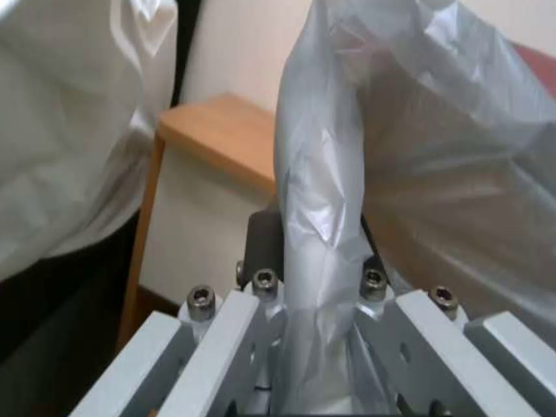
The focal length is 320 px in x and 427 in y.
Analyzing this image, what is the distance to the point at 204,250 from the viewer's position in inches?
14.37

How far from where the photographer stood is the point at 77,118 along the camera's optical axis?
0.197 m

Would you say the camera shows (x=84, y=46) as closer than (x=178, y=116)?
Yes

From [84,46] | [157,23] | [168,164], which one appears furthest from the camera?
[157,23]

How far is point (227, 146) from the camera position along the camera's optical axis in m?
0.345

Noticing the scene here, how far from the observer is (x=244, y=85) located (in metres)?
0.632

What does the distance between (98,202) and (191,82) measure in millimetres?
323

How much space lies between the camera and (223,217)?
1.156ft

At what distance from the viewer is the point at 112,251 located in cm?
51.4

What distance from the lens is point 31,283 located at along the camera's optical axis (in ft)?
1.134

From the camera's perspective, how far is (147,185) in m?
0.350

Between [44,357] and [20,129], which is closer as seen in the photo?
[20,129]

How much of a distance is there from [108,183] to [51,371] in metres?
0.242

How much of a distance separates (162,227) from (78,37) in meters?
0.225

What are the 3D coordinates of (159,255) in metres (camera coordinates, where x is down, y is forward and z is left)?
(0.041, 0.373, 0.140)

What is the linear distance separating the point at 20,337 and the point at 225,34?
0.485 metres

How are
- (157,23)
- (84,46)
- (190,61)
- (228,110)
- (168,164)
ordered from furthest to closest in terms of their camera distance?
(190,61)
(228,110)
(157,23)
(168,164)
(84,46)

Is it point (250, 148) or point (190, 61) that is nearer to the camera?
point (250, 148)

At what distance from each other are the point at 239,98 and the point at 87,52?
1.550 ft

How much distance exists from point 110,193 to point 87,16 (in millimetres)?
293

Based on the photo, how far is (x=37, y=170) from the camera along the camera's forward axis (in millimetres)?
193

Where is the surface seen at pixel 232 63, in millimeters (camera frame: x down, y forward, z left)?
(-217, 623, 89)

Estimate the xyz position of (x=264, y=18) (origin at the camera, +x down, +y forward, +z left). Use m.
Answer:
(-0.272, 0.599, 0.025)
